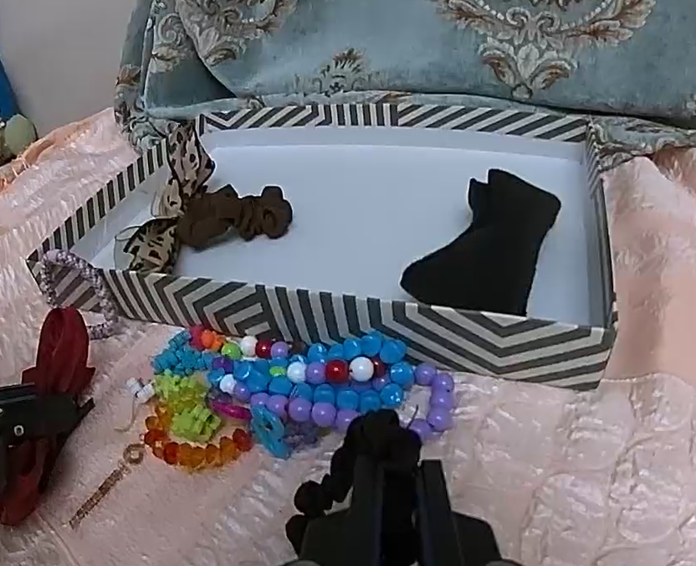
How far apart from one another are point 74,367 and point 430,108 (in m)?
0.303

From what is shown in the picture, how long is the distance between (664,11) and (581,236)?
24.5cm

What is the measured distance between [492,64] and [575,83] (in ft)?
0.237

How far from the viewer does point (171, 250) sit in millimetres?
297

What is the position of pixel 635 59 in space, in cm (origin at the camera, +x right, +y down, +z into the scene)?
(23.3, -19.5, 35.2)

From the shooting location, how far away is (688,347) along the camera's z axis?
0.190 m

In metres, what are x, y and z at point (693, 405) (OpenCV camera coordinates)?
(0.138, 0.046, 0.167)

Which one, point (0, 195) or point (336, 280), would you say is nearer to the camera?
point (336, 280)

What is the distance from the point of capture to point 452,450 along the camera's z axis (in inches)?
7.10

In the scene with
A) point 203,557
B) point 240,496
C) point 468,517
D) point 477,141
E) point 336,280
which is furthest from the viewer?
point 477,141

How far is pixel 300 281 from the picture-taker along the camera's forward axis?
28.1 cm

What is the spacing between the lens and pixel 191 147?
343 mm

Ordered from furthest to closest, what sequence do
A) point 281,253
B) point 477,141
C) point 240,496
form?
point 477,141 > point 281,253 > point 240,496

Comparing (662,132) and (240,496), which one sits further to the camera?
(662,132)

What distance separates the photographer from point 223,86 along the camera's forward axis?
0.534 metres

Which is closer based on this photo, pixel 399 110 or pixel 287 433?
pixel 287 433

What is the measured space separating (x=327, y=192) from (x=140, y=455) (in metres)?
0.221

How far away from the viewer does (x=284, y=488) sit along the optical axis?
177mm

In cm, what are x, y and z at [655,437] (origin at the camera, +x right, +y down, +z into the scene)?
(11.6, 5.6, 16.3)

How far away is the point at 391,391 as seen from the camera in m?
0.197

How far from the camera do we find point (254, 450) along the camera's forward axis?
19.4 cm

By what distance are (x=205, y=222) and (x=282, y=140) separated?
0.489 ft

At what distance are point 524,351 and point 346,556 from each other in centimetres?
13.4
